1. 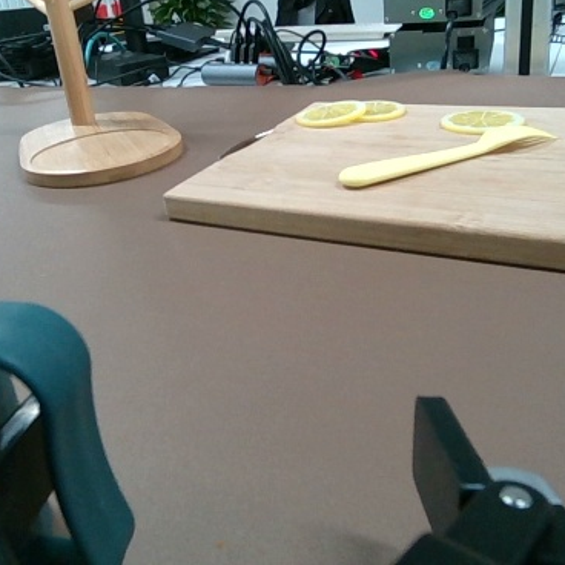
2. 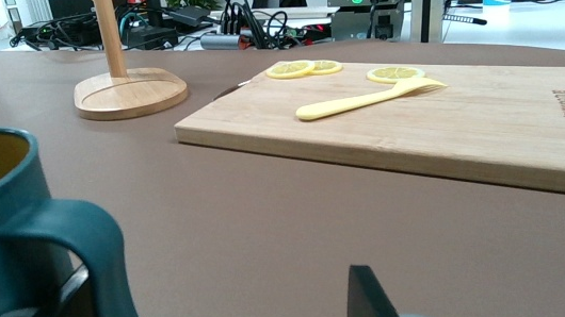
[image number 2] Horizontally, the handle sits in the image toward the left.
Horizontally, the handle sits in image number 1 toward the left.
